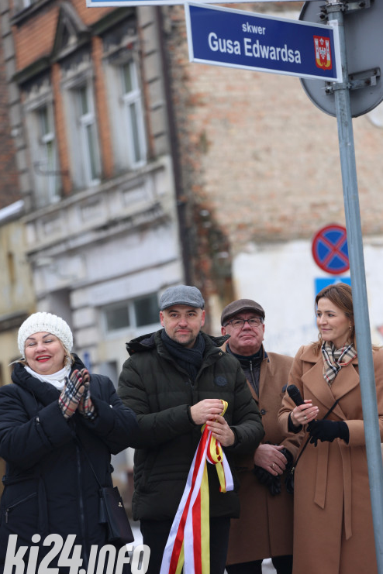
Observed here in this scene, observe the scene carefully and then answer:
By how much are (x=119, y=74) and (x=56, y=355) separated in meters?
23.6

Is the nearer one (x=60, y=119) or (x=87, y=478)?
(x=87, y=478)

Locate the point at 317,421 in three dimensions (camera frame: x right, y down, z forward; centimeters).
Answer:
(63, 67, 932)

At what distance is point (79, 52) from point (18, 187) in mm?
14018

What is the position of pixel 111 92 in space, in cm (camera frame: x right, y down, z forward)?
(-138, -336, 3206)

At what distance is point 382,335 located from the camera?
97.5ft

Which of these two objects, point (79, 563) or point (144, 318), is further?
point (144, 318)

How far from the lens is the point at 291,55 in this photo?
8168mm

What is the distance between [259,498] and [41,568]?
94.9 inches

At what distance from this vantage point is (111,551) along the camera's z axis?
8.45 meters

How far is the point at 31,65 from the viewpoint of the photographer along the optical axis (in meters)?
36.2

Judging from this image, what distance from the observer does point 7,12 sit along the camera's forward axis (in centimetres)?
3803

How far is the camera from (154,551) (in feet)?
31.1

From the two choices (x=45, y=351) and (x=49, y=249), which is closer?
(x=45, y=351)

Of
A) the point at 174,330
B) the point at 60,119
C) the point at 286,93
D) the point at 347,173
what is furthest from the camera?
the point at 60,119

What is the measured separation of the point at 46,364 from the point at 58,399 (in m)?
0.38

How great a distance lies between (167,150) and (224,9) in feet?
70.0

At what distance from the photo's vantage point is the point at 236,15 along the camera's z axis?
7.83 metres

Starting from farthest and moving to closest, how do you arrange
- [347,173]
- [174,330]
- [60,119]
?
[60,119] → [174,330] → [347,173]

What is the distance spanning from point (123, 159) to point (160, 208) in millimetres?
2406

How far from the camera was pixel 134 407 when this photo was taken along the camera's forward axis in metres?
9.49

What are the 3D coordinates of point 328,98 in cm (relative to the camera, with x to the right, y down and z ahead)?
(64, -88, 872)

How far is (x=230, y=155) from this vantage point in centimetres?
2905
